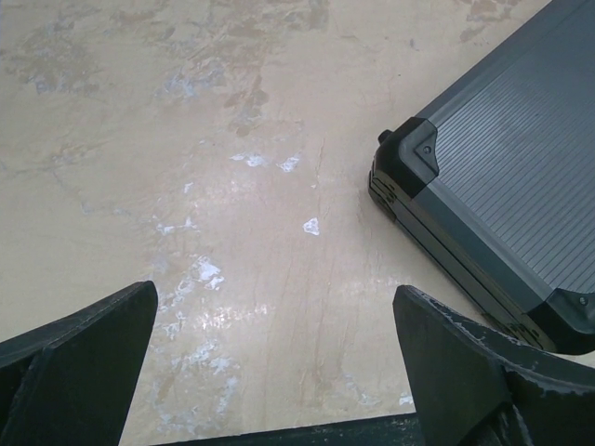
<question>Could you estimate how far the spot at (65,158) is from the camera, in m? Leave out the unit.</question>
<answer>0.429</answer>
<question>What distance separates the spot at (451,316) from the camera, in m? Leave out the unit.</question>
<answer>0.108</answer>
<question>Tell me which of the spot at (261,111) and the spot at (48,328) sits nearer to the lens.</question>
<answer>spot at (48,328)</answer>
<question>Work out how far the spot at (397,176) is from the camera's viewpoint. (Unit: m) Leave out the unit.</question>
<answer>0.309</answer>
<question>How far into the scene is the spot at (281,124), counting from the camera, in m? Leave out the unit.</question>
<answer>0.426</answer>
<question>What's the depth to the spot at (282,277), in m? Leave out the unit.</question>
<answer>0.388</answer>
